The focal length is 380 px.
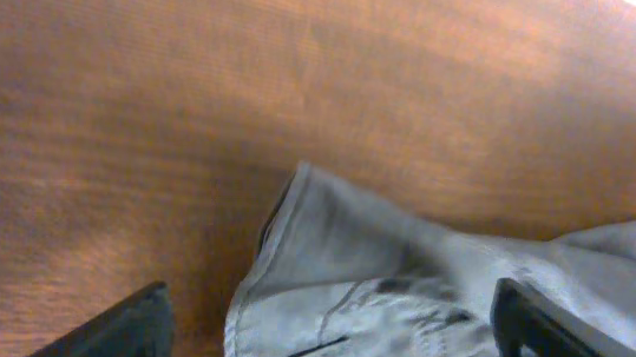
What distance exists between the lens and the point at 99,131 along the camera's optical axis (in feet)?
0.489

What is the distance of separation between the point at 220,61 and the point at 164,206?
0.071 meters

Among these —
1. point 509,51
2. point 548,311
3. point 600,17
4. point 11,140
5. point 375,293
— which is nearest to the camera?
point 548,311

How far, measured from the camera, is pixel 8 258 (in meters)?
0.129

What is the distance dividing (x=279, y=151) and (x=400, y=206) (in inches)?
2.71

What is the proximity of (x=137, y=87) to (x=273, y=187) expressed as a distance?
2.73 inches

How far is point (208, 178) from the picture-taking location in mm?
161

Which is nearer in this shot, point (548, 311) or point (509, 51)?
point (548, 311)

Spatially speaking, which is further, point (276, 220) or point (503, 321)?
point (276, 220)

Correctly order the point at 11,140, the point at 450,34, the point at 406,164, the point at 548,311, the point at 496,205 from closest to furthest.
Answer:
the point at 548,311
the point at 11,140
the point at 406,164
the point at 496,205
the point at 450,34

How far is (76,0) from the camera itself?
15.7 centimetres

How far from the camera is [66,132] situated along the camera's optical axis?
0.144m

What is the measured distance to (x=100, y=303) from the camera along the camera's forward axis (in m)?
0.136

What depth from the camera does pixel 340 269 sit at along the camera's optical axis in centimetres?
16.8

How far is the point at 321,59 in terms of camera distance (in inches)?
7.88

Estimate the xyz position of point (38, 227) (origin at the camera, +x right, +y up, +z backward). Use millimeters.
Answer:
(-95, -17, -134)

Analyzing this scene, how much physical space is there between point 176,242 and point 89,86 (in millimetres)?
70

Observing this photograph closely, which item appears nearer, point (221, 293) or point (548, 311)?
point (548, 311)

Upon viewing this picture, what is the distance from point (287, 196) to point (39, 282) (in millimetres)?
91

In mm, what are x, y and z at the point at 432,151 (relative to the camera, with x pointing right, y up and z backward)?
(66, 16, -216)

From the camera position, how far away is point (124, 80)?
15.7cm

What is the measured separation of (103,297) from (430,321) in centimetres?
13.5

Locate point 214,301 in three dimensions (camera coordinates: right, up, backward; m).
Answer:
(-0.040, -0.047, -0.151)
